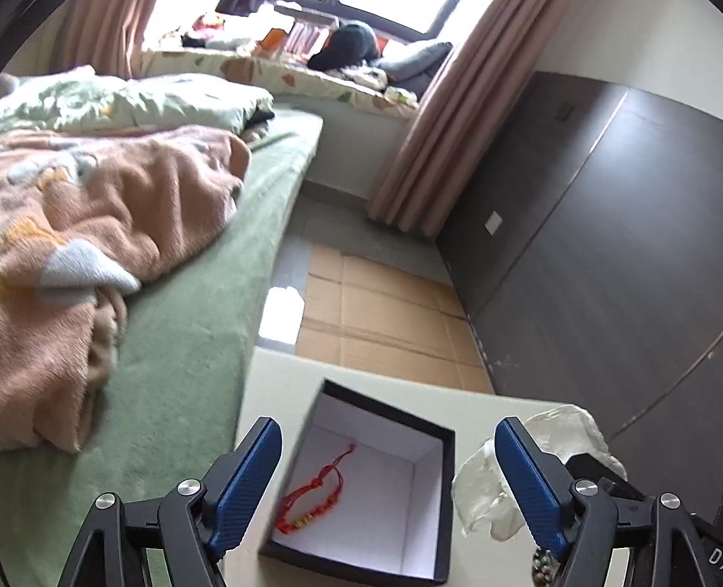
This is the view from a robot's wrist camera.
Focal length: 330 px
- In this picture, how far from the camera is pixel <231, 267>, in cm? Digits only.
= 35.4
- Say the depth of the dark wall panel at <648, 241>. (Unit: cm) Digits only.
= 59.1
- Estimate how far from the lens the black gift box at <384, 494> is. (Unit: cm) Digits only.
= 21.0
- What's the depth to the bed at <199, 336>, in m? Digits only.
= 0.263
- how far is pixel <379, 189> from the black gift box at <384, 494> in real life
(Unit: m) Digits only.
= 1.490
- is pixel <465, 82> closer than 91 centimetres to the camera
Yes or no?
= no
